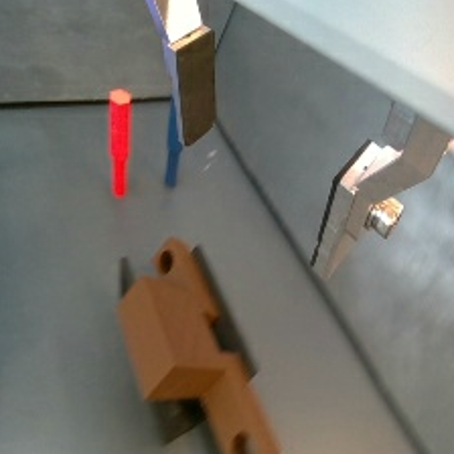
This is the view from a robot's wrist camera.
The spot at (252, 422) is 5 centimetres above the tabletop.
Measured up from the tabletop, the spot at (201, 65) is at 22 centimetres.
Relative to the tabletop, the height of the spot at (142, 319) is 9 centimetres.
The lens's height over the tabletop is 28 centimetres.
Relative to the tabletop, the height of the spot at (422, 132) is 25 centimetres.
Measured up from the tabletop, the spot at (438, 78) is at 27 centimetres.
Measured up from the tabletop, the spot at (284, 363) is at 0 centimetres.
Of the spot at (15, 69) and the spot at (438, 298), the spot at (15, 69) is lower.
